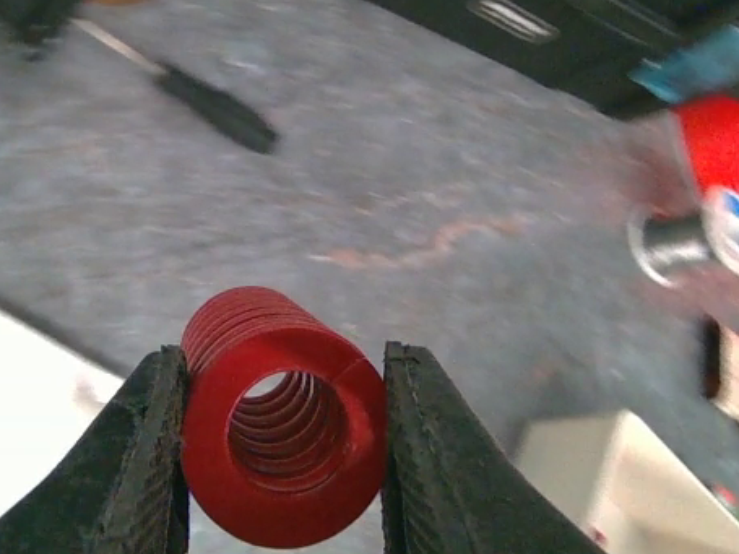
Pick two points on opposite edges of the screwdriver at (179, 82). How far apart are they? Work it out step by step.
Physical size ≈ 12.5 cm
Edge pixels: (85, 20), (274, 146)
Size in the image = √((274 - 85)² + (146 - 20)²) = 227 px
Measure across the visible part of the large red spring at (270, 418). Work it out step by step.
Physical size ≈ 2.7 cm
Edge pixels: (185, 418), (385, 418)
Size in the image = 385 - 185 = 200 px
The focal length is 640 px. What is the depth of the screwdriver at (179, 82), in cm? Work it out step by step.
Distance from the camera = focal length × physical size / size in the image = 640 × 12.5 / 227 = 35.2 cm
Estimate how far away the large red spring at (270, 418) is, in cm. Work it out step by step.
Distance from the camera = focal length × physical size / size in the image = 640 × 2.7 / 200 = 8.6 cm
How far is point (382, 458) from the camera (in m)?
0.09
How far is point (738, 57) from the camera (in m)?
0.42
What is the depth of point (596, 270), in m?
0.47
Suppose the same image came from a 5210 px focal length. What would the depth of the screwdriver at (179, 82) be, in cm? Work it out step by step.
Distance from the camera = focal length × physical size / size in the image = 5210 × 12.5 / 227 = 286.9 cm
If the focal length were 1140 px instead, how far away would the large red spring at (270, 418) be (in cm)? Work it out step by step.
Distance from the camera = focal length × physical size / size in the image = 1140 × 2.7 / 200 = 15.4 cm
